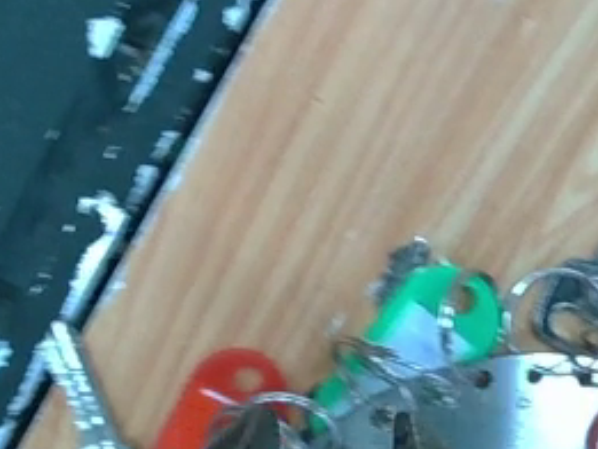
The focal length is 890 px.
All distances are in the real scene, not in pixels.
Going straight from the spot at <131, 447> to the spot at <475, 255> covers 8.3 cm.
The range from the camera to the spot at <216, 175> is 18.1 cm.
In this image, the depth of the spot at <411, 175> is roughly 18.3 cm.
